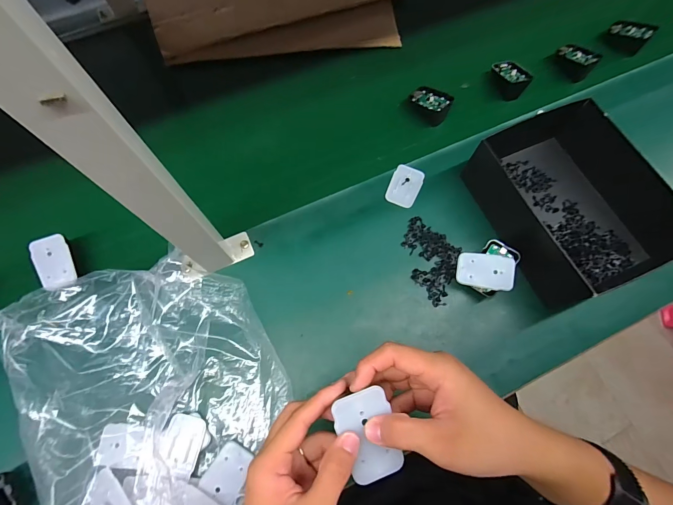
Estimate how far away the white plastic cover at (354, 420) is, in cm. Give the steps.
Edge pixels: (352, 393), (384, 477)
Real size ~ 6.9 cm
Size in pixels = sqrt((384 - 352)**2 + (477 - 393)**2) = 90 px
Focal length ~ 330 px
Distance from the camera = focal length * real size / size in pixels = 330 * 6.9 / 90 = 25.3 cm
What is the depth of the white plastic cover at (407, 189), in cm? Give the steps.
Edge pixels: (412, 167), (397, 205)
Real size ~ 6.2 cm
Size in pixels = sqrt((412 - 397)**2 + (205 - 167)**2) = 41 px
Distance from the camera = focal length * real size / size in pixels = 330 * 6.2 / 41 = 49.9 cm
